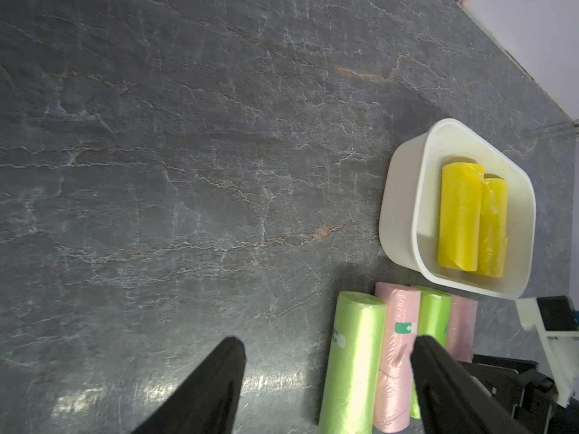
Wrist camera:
<question>Length of the yellow roll at column 463, row 187 (longest side) in metres? Leave out the unit.</question>
<answer>0.127</answer>
<question>What's the camera depth reading for the white storage box in metres? Leave out the unit.</question>
<answer>0.243</answer>
